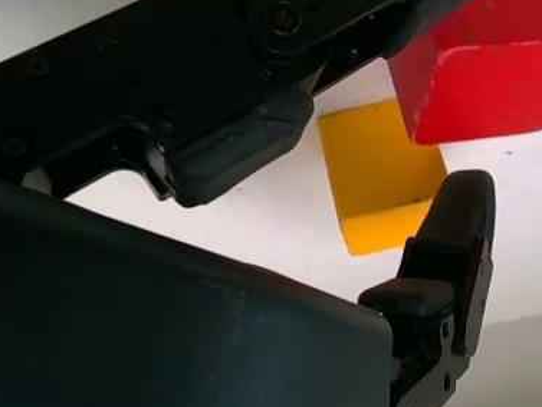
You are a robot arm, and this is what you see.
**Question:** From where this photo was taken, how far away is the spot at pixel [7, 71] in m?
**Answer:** 0.076 m.

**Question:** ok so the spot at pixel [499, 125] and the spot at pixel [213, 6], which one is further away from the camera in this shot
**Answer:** The spot at pixel [499, 125].

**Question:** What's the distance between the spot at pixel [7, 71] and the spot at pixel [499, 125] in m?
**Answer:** 0.141 m.

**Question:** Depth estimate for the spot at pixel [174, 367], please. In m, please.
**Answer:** 0.065 m.

